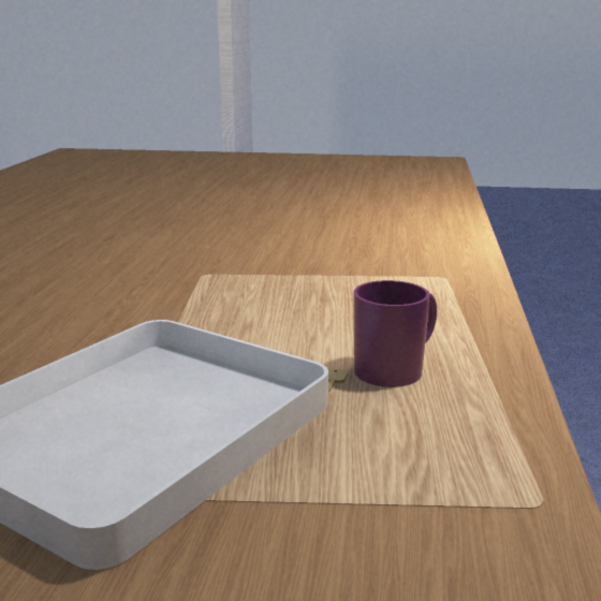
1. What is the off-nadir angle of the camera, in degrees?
69
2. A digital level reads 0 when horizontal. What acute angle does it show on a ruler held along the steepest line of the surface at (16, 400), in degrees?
90
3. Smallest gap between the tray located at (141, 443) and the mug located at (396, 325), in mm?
52
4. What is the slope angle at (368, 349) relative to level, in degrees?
88
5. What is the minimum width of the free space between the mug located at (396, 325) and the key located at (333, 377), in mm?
9
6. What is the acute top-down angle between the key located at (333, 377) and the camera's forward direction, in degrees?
14
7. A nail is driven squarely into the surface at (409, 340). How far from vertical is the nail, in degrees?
88
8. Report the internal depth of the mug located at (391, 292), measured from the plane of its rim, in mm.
81
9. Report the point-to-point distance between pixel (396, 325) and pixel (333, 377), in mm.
91
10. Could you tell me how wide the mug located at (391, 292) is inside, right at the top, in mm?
71
